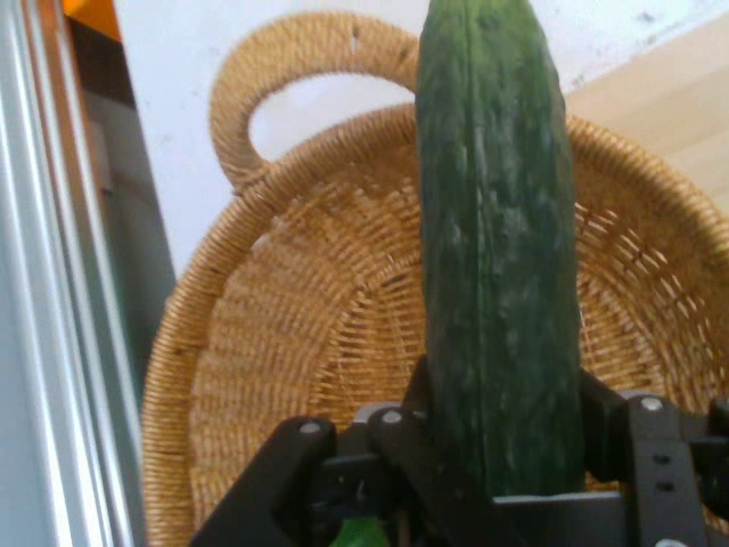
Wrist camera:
(1) Tell me if the cucumber @ (x=496, y=251) is beyond 32 centimeters from the camera.
A. No
B. Yes
Solution: A.
(2) What depth would a depth sensor at the camera report for the basket @ (x=286, y=343)?
A. 20.7 centimeters
B. 34.8 centimeters
Solution: B.
(3) How far is the spot at pixel (x=127, y=418) to the cucumber @ (x=496, y=251)?
A. 22.4 centimeters
B. 10.3 centimeters
C. 48.9 centimeters
D. 106.5 centimeters
Solution: C.
(4) From where the camera sits, does the spot at pixel (x=166, y=209) lie nearer than the spot at pixel (x=127, y=418)?
A. Yes
B. No
Solution: A.
(5) Please compare the spot at pixel (x=373, y=92) and the spot at pixel (x=521, y=136) and say which is nearer to the camera.
A. the spot at pixel (x=373, y=92)
B. the spot at pixel (x=521, y=136)
Solution: B.
(6) how about the spot at pixel (x=656, y=234), is it farther than 13 centimeters from the camera
A. Yes
B. No
Solution: A.
(7) Could you figure out which of the spot at pixel (x=9, y=315) and the spot at pixel (x=492, y=356) is farther away?
A. the spot at pixel (x=9, y=315)
B. the spot at pixel (x=492, y=356)
Solution: A.
